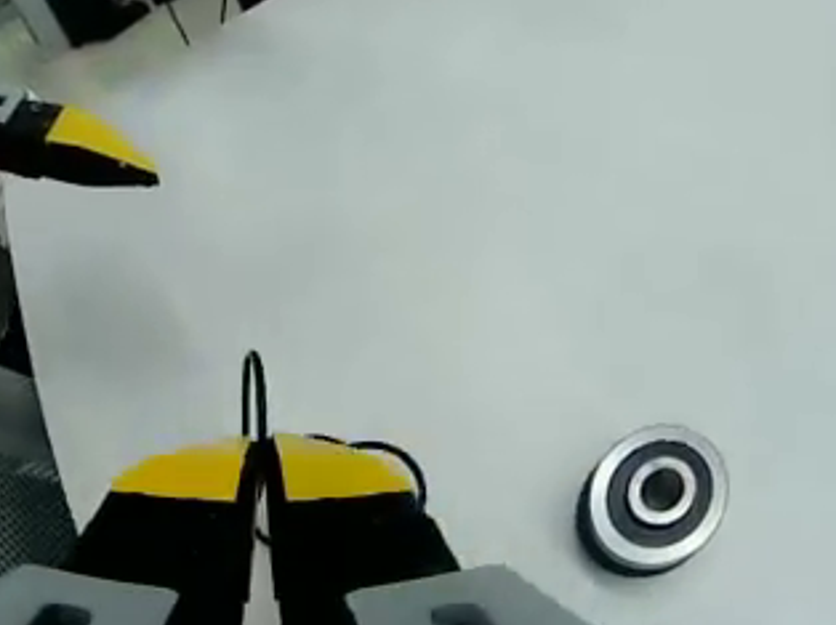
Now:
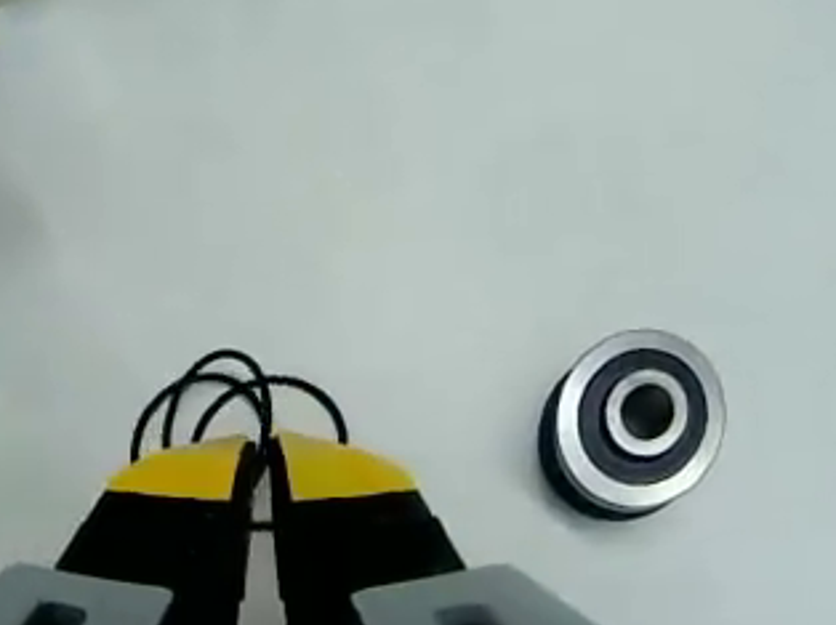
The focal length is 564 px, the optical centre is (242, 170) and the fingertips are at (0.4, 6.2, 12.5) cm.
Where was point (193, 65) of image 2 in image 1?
[312, 167]
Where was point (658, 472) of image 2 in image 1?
[669, 537]
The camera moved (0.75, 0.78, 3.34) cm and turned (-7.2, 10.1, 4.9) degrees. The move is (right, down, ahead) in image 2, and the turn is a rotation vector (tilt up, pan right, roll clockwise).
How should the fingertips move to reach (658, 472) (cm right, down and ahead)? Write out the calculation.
In image 1: (669, 537)
Lens distortion: too large to triangulate
Depth ~ 7.8 cm
Right of the camera ~ 8.3 cm
Down from the camera ~ 6.1 cm
From the fingertips = (right, down, depth) - fingertips = (8.3, 6.1, 7.8) - (0.4, 6.2, 12.5) = (7.9, -0.1, -4.7) cm
If I closed now, would that point be between the fingertips? no
